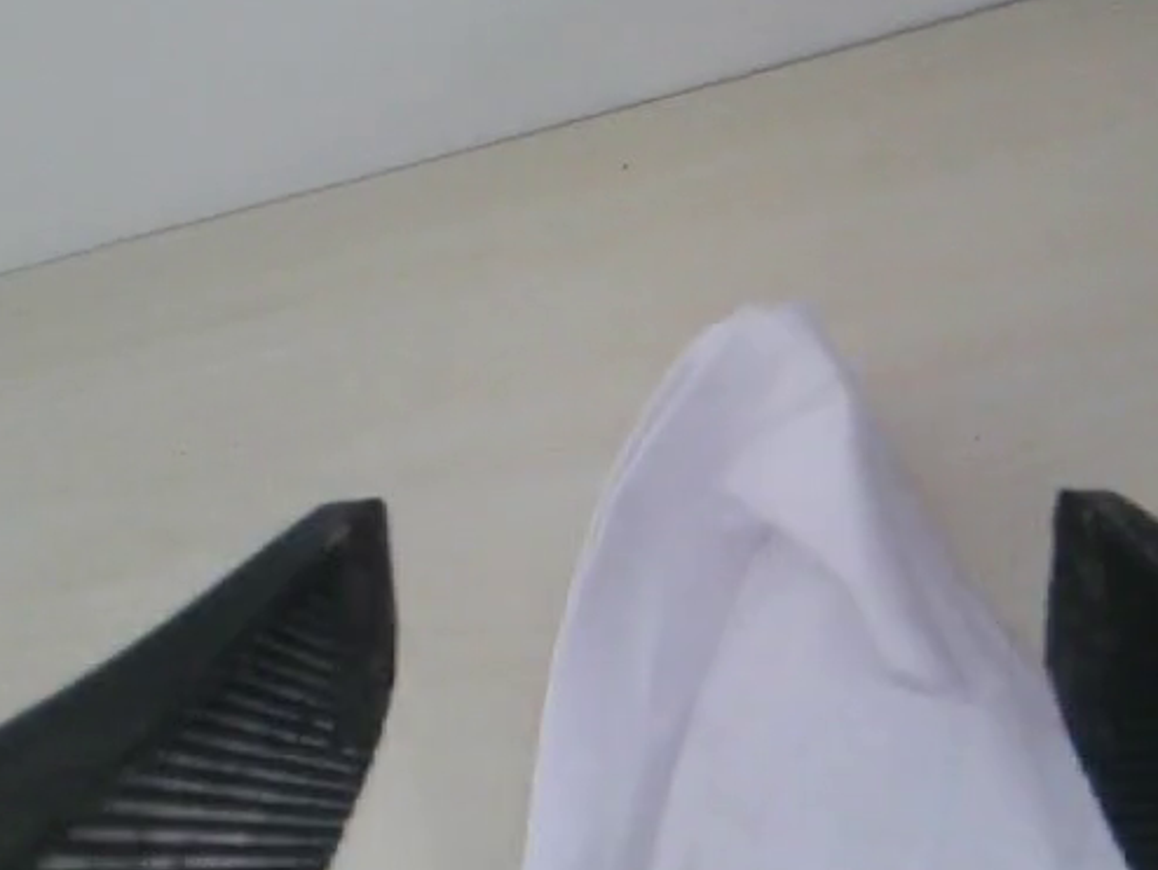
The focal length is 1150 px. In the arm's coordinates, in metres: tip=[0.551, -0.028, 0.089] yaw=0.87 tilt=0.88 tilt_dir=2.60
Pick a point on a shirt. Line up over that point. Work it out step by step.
Shirt: at (786, 653)
Where the gripper would land: (832, 739)
Gap right in the image ≈ -0.009 m
Gap up in the image ≈ 0.016 m
Image right, in the arm's axes = (cos(yaw), sin(yaw)) = (cos(0.87), sin(0.87)) = (0.645, 0.764)
Image up, in the arm's axes = (-sin(yaw), cos(yaw)) = (-0.764, 0.645)
Move = gap right × image right + gap up × image up = -0.009 × (0.645, 0.764) + 0.016 × (-0.764, 0.645) = (-0.018, 0.003) m
New position = tip + move = (0.551, -0.028) + (-0.018, 0.003) = (0.533, -0.025) m
Distance to move = √((-0.018)² + 0.003²) = 0.018 m
Already lined up (within 0.02 m)? 0.018 < 0.02, so yes
